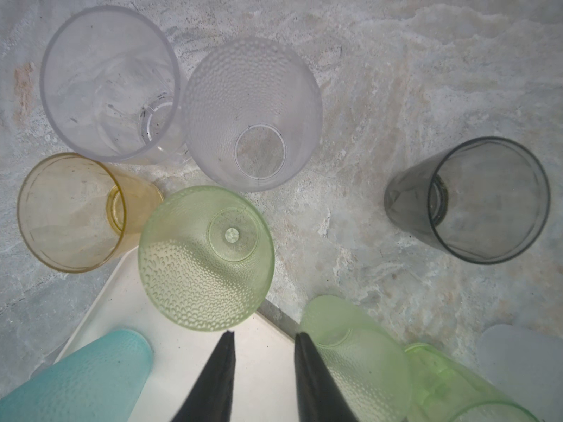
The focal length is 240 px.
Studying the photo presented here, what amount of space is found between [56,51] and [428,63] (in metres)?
0.289

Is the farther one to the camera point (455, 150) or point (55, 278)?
point (55, 278)

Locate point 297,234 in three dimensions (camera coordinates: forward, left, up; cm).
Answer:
(23.0, -1.4, -2.2)

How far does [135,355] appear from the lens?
0.204 m

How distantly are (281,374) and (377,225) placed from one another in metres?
0.164

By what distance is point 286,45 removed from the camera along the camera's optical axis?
223 mm

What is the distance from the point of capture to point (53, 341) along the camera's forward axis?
22.5 cm

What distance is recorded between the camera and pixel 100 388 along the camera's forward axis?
0.156 metres

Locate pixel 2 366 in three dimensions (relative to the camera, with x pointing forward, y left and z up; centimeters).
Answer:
(22.4, 28.9, -15.1)

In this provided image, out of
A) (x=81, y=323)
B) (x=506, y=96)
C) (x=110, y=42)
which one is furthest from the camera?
(x=506, y=96)

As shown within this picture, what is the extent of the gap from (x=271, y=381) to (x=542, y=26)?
394mm

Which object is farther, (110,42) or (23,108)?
(23,108)

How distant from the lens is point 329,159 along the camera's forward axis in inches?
8.98

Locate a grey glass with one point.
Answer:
(489, 199)

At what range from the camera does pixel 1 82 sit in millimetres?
213

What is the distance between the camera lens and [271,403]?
0.762 ft

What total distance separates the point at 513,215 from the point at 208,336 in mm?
259

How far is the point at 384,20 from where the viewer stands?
0.738ft
